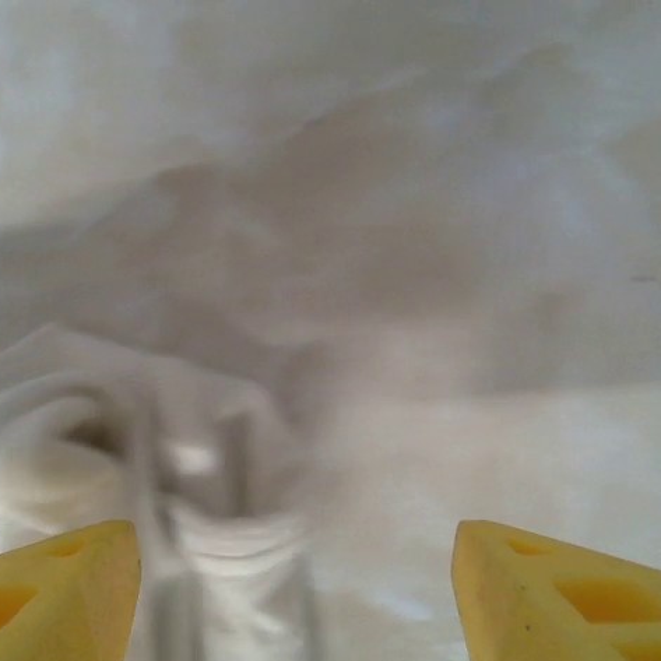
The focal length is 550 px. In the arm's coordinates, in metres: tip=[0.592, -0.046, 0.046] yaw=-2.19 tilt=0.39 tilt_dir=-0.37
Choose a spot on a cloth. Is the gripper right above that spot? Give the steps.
Cloth: pixel (295, 538)
Going straight down, the gripper lands at: (309, 485)
Error right in the image ≈ -0.003 m
Error up in the image ≈ -0.013 m
Image right, in the arm's axes = (cos(yaw), sin(yaw)) = (cos(-2.19), sin(-2.19)) = (-0.580, -0.814)
Image up, in the arm's axes = (-sin(yaw), cos(yaw)) = (0.814, -0.580)
Move = error right × image right + error up × image up = -0.003 × (-0.580, -0.814) + (-0.013) × (0.814, -0.580) = (-0.009, 0.010) m
Goal = tip + move = (0.592, -0.046) + (-0.009, 0.010) = (0.583, -0.036) m
Length of the move = √((-0.009)² + 0.010²) = 0.013 m
Lined up (within 0.02 m)? 0.013 < 0.02, so yes
